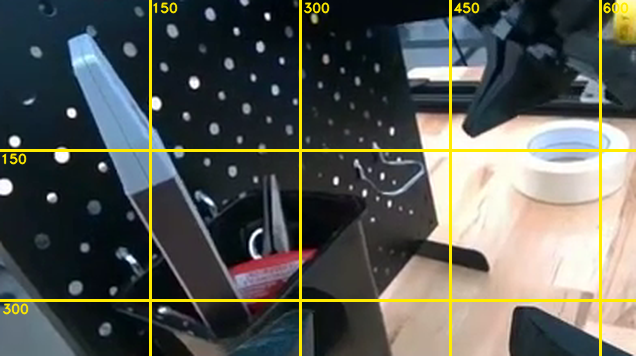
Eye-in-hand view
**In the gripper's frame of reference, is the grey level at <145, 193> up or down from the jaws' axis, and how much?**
0.016 metres up

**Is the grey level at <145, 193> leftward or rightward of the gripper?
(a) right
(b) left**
b

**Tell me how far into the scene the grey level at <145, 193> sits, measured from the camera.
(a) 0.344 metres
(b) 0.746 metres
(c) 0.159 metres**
c

